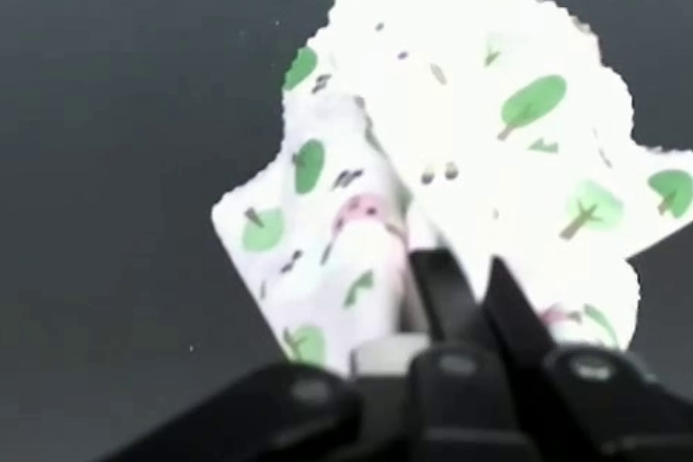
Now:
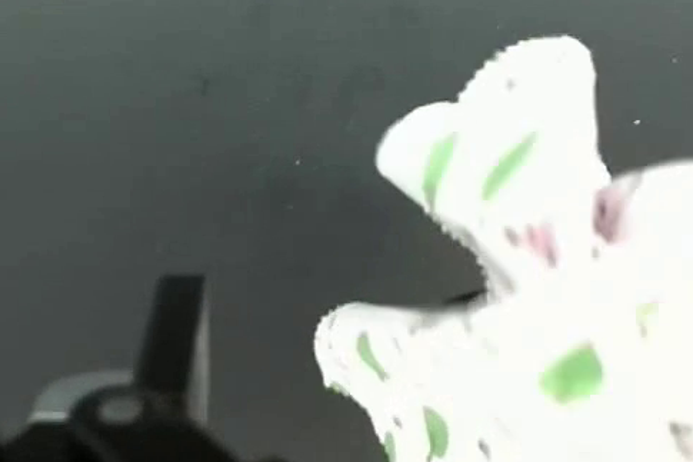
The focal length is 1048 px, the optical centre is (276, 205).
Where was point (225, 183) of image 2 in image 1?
[211, 46]
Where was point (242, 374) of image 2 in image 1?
hidden
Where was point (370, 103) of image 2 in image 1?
out of view
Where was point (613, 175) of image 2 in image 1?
[572, 20]
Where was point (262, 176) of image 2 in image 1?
[244, 38]
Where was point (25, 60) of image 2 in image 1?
out of view
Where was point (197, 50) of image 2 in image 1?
out of view
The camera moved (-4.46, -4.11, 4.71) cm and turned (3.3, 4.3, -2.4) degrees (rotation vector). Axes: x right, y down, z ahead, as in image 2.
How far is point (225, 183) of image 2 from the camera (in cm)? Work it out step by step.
Match in image 1: (211, 46)
Lens distortion: small
With the camera's turn undone = (211, 46) rotated by (-3.3, -4.3, 2.4) degrees = (138, 102)
Disparity in x = 138 − 225 = -87 px
Pixels from centre = 138 − 276 = -138 px
Depth = (focal length × move right − pixels from centre × move ahead) / disparity = (1048 × (-4.46) − (-138) × 4.71) / (-87) = (-4674.08 − (-649.98)) / (-87) = -4024.1 / (-87) = 46.3 cm
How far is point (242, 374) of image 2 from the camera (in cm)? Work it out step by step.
Match in image 1: hidden, so can't triangulate
Estimated depth ≈ 49.5 cm
